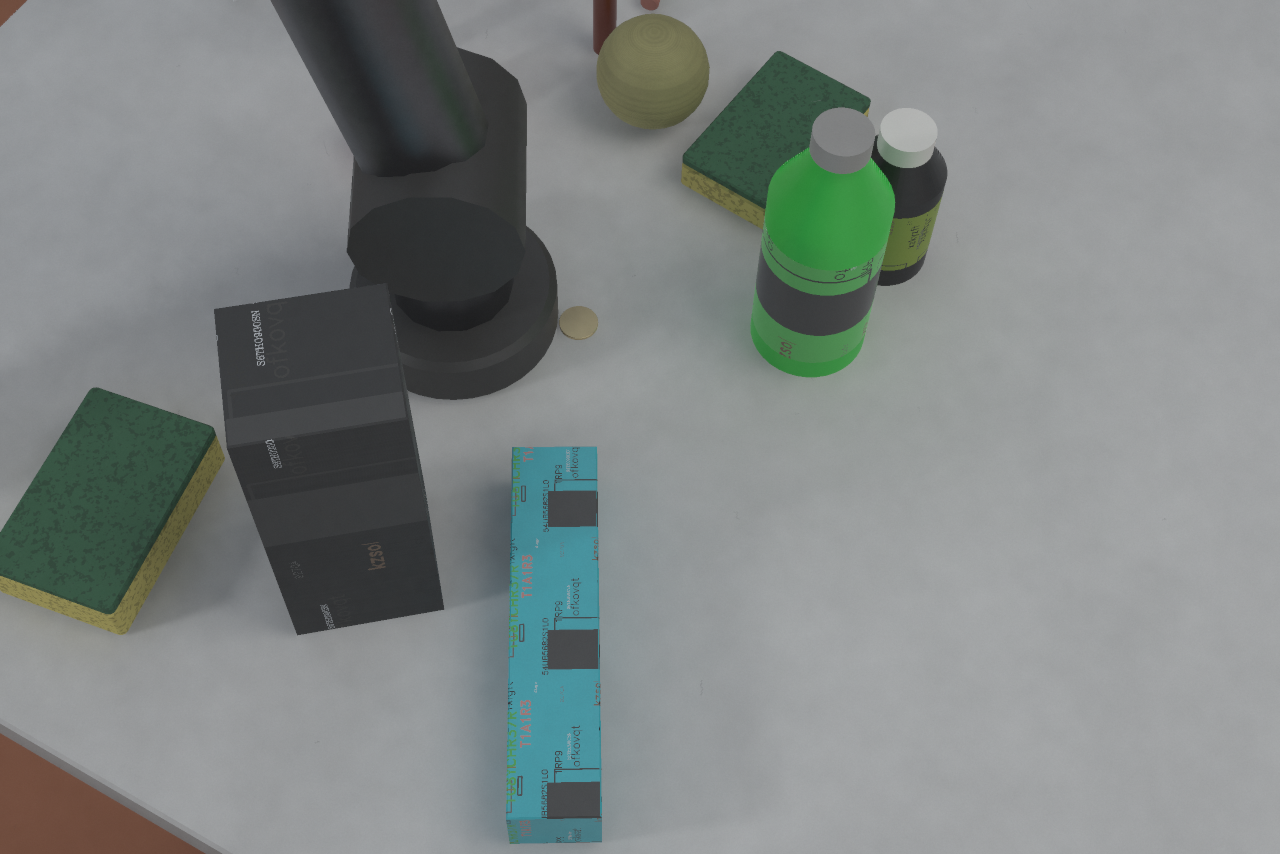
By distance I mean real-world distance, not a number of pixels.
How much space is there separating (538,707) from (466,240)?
0.735 ft

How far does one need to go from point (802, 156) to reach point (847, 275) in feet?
0.214

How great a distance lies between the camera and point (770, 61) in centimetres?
102.8

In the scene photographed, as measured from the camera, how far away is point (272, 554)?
78.3 centimetres

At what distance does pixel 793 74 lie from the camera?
1.023 m

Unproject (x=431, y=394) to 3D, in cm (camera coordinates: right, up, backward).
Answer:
(-11.2, 1.7, -92.6)

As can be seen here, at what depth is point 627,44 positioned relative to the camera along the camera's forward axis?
98.3 cm

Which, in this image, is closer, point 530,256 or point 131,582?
point 131,582

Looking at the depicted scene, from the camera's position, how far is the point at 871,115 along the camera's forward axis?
104.2 centimetres

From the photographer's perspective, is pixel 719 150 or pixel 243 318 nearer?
pixel 243 318

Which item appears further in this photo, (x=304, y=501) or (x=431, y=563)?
(x=431, y=563)

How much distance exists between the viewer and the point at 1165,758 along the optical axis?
32.97 inches

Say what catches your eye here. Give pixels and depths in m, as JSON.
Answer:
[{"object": "sponge", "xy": [107, 510], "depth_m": 0.860}, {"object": "box", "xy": [554, 648], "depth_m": 0.820}]

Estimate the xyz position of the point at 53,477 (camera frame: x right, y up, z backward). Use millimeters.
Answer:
(-296, -25, -868)

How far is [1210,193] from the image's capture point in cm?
101.6

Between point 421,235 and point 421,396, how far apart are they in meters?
0.138

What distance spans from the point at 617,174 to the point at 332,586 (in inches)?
12.79

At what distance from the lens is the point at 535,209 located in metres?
1.000
